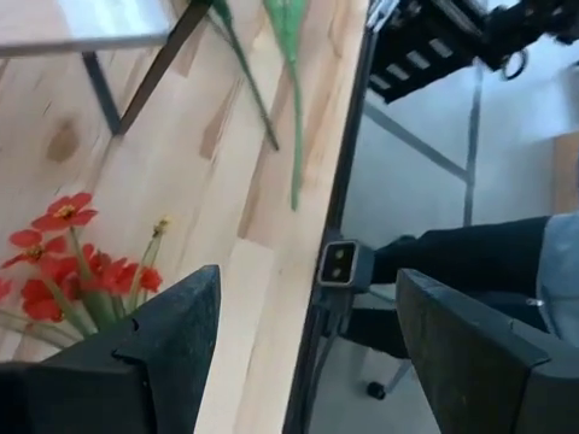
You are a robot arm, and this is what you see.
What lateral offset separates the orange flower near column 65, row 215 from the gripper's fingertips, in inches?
left: 5.5
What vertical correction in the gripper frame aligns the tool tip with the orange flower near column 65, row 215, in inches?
down: 0.9
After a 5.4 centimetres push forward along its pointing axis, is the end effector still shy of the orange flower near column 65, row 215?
yes
